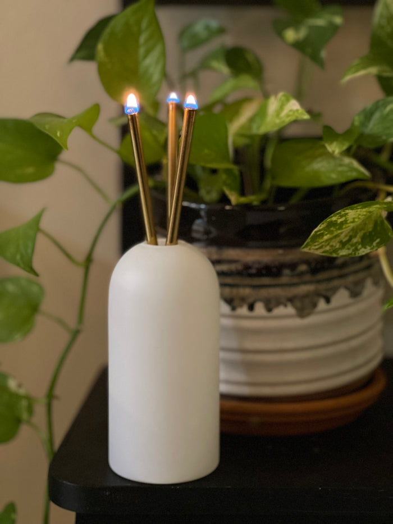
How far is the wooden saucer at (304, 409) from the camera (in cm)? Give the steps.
Endpoints: (220, 420), (383, 389)
Actual size ≈ 11.3 cm
Size in the image = √((383 − 220)² + (420 − 389)²) = 166 px
Focal length ≈ 1280 px
Depth = focal length × actual size / size in the image = 1280 × 11.3 / 166 = 87.1 cm
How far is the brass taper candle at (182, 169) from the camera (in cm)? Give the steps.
Endpoints: (192, 94), (172, 245)
Actual size ≈ 9.3 cm
Size in the image = √((192 − 172)² + (245 − 94)²) = 152 px
Depth = focal length × actual size / size in the image = 1280 × 9.3 / 152 = 78.3 cm
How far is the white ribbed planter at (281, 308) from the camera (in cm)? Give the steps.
Endpoints: (183, 204), (377, 367)
Actual size ≈ 17.0 cm
Size in the image = √((377 − 183)² + (367 − 204)²) = 253 px
Depth = focal length × actual size / size in the image = 1280 × 17.0 / 253 = 86.0 cm
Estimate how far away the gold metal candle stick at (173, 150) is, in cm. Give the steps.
Endpoints: (169, 94), (169, 220)
Actual size ≈ 8.2 cm
Size in the image = 220 − 94 = 126 px
Depth = focal length × actual size / size in the image = 1280 × 8.2 / 126 = 83.3 cm
